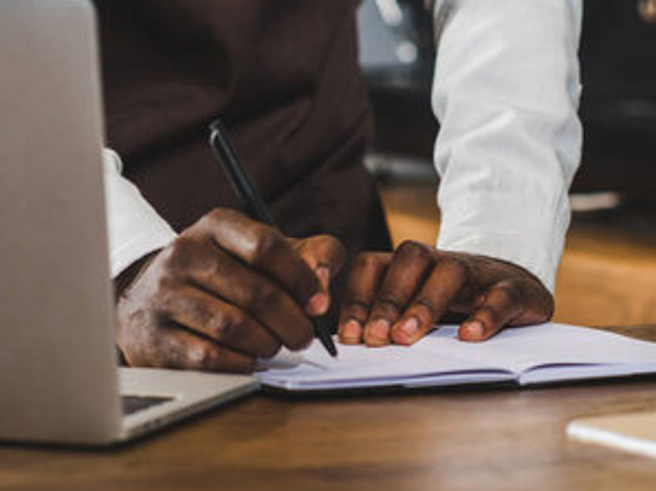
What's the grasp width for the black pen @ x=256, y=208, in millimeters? 12 mm.
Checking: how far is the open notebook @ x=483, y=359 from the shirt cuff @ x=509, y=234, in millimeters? 388 mm.
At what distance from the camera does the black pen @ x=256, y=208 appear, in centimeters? 178.4 cm.
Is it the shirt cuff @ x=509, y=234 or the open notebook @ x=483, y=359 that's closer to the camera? The open notebook.
